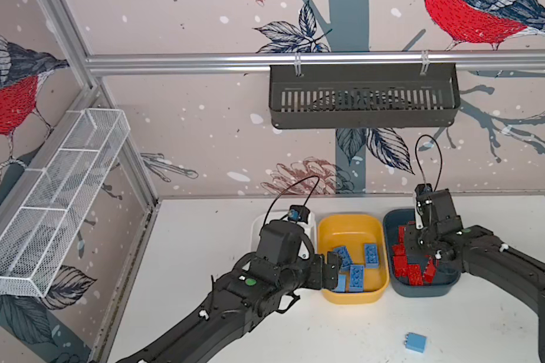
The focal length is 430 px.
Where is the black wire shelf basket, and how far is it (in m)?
(331, 96), 1.081 m
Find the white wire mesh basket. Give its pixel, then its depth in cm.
(22, 261), 70.7 cm
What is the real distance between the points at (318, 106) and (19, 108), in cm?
62.0
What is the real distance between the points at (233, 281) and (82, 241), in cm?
55.1
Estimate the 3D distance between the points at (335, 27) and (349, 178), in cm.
42.4
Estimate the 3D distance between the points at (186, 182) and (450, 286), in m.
0.79
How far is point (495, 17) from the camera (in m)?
0.91
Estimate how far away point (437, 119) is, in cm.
93.8
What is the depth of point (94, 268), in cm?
100.6
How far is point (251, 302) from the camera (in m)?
0.58
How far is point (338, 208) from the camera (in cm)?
125.5
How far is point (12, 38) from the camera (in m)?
0.75
